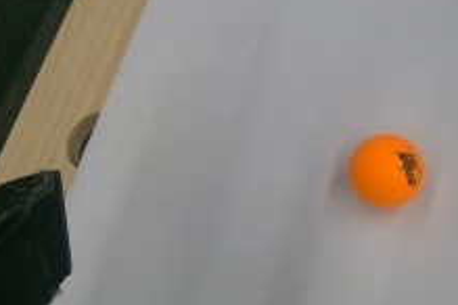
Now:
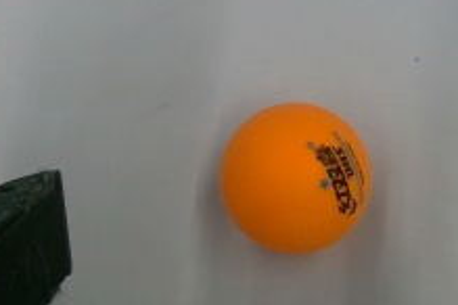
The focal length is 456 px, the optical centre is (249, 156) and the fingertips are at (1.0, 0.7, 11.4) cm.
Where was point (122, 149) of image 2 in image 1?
[289, 156]
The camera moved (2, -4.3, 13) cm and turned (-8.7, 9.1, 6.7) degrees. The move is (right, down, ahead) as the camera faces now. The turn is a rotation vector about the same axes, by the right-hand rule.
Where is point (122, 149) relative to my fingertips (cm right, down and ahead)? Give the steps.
Same point in image 1: (289, 156)
Lens distortion: small
Corrected for the turn = (289, 156) rotated by (8.7, -9.1, -6.7) degrees = (212, 86)
Shift in x = 212 - 122 = 90 px
Pixels from centre = 212 - 249 = -37 px
Depth = (focal length · move right - pixels from centre · move ahead) / shift = (456 · 2 - (-37) · 13) / 90 = (912 - (-481)) / 90 = 1393 / 90 = 15.5 cm
Right of the camera = (x - centre x) · depth / focal length = (122 - 249) · 15.5 / 456 = -4.3 cm
Down from the camera = (y - centre y) · depth / focal length = (149 - 156) · 15.5 / 456 = -0.2 cm
Offset = (right, down, depth) - fingertips = (-4.3, -0.2, 15.5) - (1.0, 0.7, 11.4) = (-5.3, -0.9, 4.1) cm
Would the fingertips close on that exact spot? no
